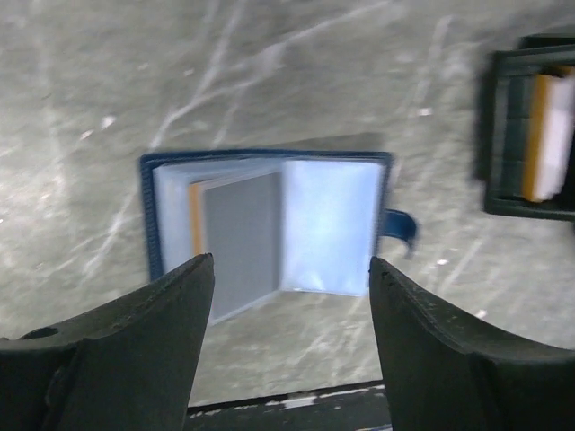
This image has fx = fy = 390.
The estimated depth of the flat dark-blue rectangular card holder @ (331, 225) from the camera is 254 mm.
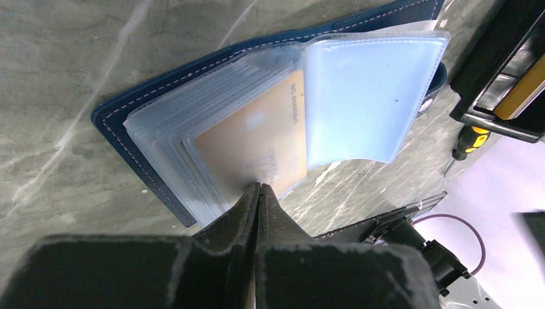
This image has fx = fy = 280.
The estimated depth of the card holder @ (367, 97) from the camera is 135 mm.
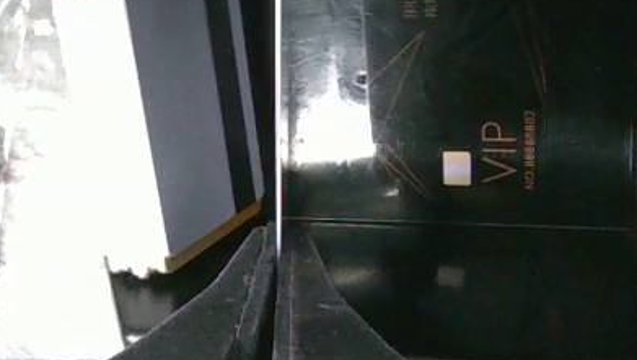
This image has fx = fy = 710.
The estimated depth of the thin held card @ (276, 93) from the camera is 229 mm.
